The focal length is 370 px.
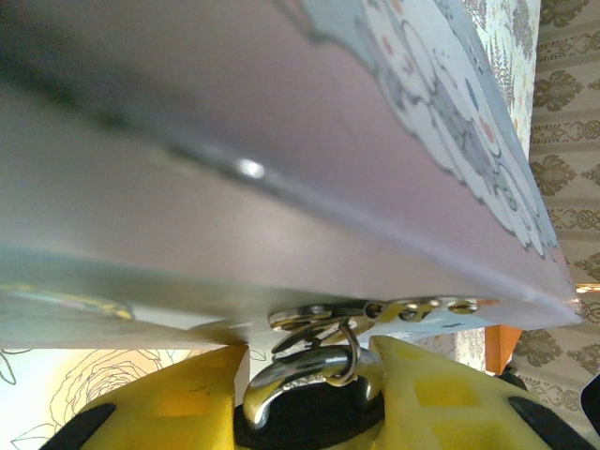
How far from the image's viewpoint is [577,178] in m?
0.573

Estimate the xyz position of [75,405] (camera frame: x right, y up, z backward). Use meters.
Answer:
(-0.073, -0.057, -0.115)

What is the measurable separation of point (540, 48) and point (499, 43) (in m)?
0.277

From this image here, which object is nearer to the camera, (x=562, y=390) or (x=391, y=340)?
(x=391, y=340)

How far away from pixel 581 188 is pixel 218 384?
68.1cm

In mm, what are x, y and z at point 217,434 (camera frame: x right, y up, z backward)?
(-15, -37, -65)

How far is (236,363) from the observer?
83 millimetres

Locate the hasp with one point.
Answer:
(412, 307)

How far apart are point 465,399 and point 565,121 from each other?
684 mm

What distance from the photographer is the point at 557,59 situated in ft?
1.978

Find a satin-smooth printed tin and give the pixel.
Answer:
(280, 206)

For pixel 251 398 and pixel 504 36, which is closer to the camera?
pixel 251 398

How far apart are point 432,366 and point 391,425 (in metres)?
0.015

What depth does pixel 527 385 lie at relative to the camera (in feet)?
1.948

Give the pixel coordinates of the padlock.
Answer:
(287, 382)

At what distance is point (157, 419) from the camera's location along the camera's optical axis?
0.198 ft

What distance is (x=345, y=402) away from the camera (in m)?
0.075

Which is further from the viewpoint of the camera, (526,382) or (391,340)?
(526,382)

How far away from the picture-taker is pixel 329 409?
0.074m

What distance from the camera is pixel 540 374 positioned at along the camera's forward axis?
0.584m
